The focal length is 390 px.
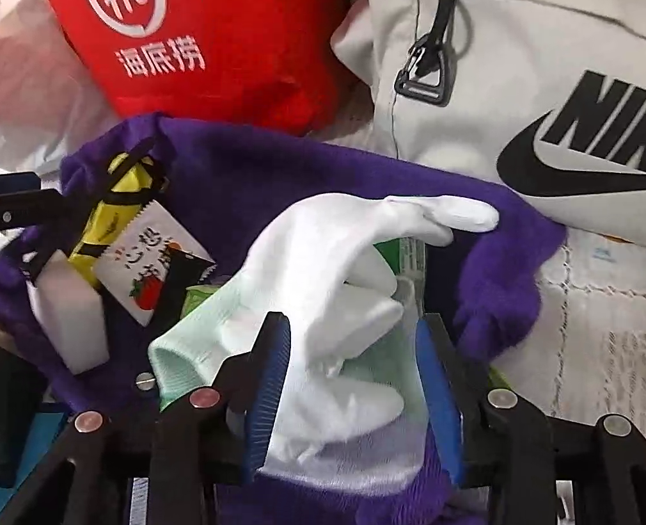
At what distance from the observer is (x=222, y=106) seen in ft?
0.90

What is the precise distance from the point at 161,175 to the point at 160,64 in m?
0.09

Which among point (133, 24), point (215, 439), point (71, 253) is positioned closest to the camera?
point (215, 439)

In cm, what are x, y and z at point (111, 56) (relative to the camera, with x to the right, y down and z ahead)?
(-18.3, -16.7, 26.4)

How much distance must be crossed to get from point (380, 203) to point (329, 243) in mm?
30

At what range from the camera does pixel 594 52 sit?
130 millimetres

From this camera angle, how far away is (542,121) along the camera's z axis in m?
0.16

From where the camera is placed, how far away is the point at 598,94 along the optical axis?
13.9 cm

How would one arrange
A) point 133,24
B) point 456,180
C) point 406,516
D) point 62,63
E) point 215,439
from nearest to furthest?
1. point 215,439
2. point 406,516
3. point 456,180
4. point 133,24
5. point 62,63

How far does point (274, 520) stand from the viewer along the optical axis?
14.9 centimetres

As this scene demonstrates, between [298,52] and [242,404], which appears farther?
[298,52]

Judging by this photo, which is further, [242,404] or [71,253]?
[71,253]

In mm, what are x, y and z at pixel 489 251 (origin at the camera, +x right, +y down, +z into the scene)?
(80, -4, 178)

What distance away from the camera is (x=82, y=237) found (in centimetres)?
27.2

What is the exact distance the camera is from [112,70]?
0.918 feet

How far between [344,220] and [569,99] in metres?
0.12

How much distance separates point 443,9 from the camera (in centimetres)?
16.3

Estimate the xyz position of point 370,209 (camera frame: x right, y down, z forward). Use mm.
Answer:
(21, -23, 168)

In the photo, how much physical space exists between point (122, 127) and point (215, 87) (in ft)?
0.39

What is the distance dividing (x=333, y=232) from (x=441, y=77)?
0.326 ft

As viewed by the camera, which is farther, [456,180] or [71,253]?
[71,253]

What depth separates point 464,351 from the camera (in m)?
0.16

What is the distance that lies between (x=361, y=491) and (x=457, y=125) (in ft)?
0.59
